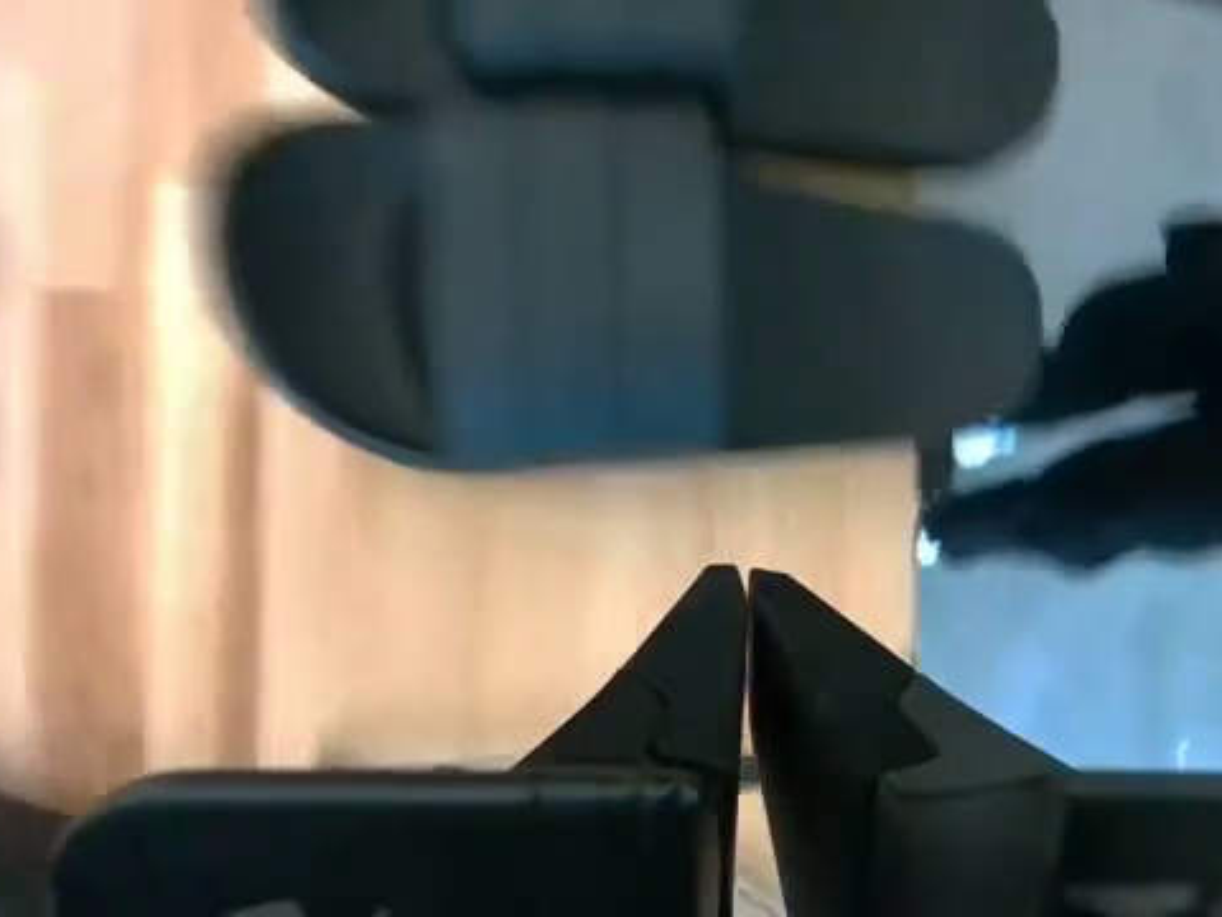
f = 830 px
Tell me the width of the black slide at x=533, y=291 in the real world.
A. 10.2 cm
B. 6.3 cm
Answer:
A. 10.2 cm
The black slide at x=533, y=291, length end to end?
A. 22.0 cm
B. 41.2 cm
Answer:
A. 22.0 cm
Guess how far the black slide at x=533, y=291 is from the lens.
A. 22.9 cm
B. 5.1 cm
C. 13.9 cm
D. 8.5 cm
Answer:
A. 22.9 cm
